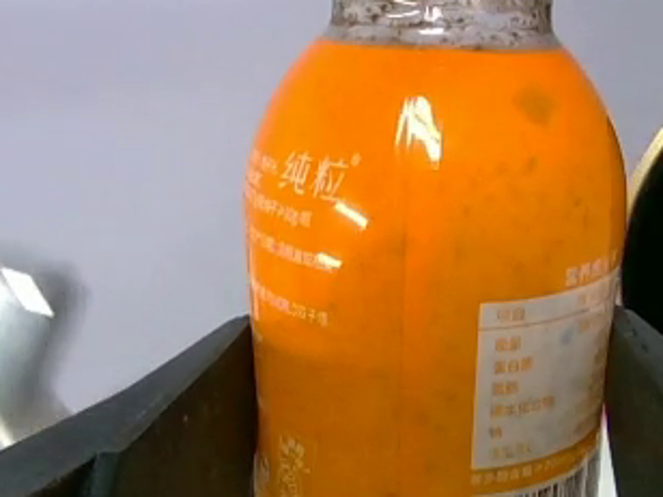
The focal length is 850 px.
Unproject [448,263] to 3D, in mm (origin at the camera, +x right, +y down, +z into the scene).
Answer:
(15, 2, 108)

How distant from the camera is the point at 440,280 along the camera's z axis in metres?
0.11

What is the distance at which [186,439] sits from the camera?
110 millimetres

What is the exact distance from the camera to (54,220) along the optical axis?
1.706 ft

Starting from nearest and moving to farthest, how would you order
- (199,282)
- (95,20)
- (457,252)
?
(457,252) < (95,20) < (199,282)

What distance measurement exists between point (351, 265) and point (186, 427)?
0.094 ft

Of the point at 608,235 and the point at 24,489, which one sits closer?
the point at 24,489

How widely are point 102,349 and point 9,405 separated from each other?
33.4 cm

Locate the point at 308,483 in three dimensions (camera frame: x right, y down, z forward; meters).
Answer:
(-0.003, 0.034, 0.127)

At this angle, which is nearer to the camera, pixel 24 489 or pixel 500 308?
pixel 24 489

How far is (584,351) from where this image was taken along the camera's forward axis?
12.0 centimetres

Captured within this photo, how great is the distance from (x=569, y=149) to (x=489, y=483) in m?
0.05

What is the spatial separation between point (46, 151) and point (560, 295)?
431 mm

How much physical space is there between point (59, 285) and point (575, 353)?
18.8cm

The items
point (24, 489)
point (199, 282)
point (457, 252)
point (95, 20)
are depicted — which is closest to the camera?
point (24, 489)

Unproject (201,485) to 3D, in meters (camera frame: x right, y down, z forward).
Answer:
(-0.016, 0.031, 0.115)

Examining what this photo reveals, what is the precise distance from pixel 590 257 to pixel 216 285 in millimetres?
476

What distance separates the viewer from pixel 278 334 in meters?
0.12

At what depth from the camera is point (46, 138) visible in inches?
19.43

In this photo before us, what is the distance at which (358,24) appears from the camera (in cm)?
11.8

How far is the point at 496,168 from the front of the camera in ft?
0.36

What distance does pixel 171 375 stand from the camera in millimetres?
120

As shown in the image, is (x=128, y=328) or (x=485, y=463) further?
(x=128, y=328)
